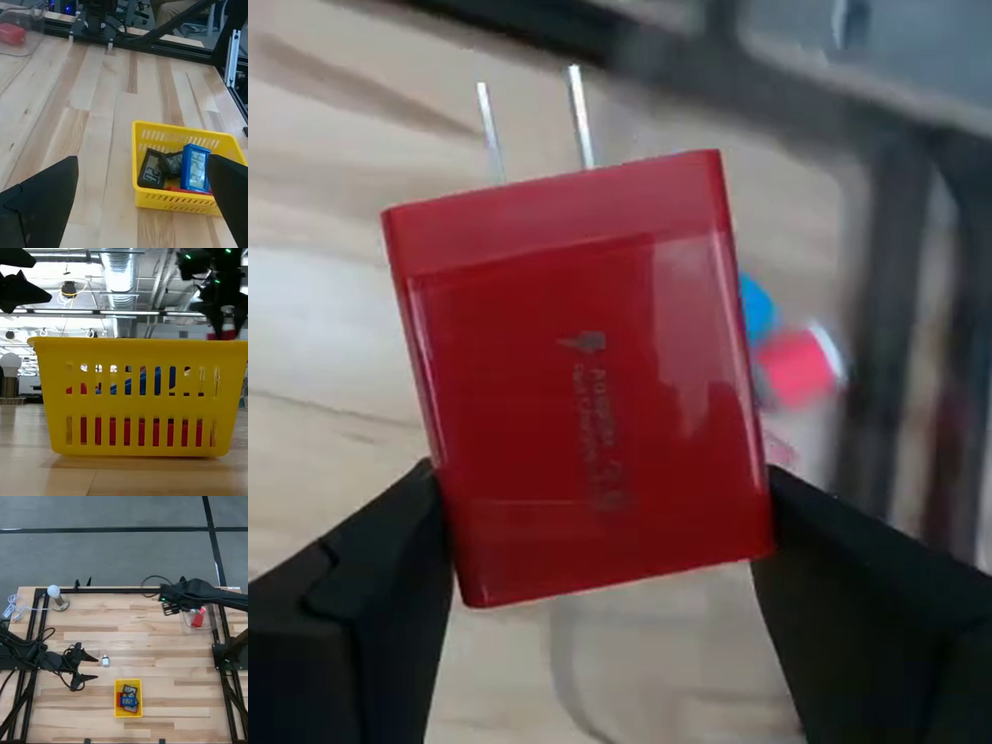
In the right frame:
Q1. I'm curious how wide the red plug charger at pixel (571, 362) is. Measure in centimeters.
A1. 4.3 centimeters.

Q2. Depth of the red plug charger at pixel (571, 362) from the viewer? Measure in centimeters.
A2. 8.6 centimeters.

